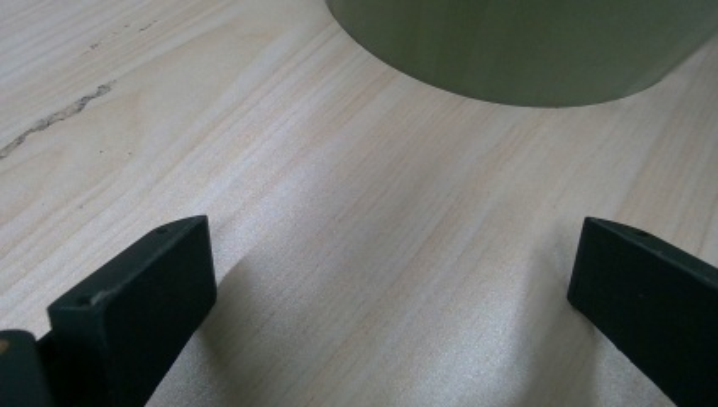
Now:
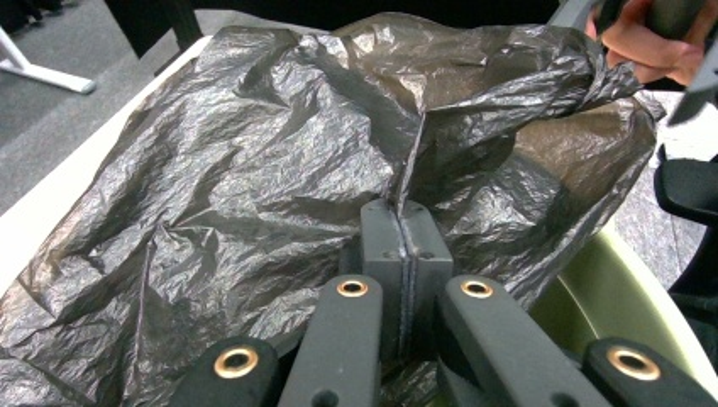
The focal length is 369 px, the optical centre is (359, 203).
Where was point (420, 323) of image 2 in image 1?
moved
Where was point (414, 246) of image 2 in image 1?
moved
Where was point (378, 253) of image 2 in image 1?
moved
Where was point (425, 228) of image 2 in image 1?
moved
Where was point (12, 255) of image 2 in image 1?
out of view
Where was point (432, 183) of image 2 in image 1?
out of view
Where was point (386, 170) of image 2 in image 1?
out of view
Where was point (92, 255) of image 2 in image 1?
out of view
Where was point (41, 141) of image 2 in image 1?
out of view
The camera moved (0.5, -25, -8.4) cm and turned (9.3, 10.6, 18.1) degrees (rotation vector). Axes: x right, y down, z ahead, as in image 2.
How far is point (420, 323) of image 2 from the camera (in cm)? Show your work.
Match in image 1: it moved, so can't triangulate
Depth by eye: about 8.3 cm
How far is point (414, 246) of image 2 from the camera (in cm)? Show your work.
Match in image 1: it moved, so can't triangulate
Depth by eye: about 8.4 cm
